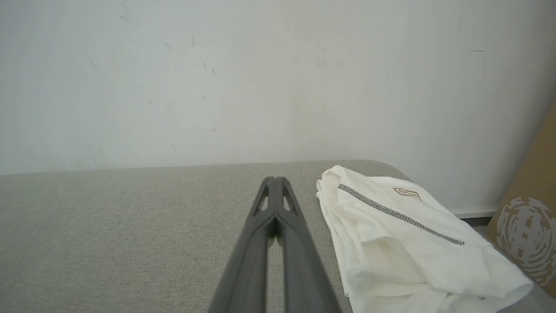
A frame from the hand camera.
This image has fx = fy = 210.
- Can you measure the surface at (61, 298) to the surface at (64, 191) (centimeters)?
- They're about 26.9 centimeters apart.
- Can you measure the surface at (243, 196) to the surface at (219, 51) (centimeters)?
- They're about 35.3 centimeters apart.
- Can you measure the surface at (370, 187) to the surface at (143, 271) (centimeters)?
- They're about 30.5 centimeters apart.
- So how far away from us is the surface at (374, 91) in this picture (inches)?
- 21.2 inches or so.
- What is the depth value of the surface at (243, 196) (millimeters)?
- Close to 351 millimeters.
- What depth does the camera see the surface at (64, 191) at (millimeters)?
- Close to 389 millimeters.
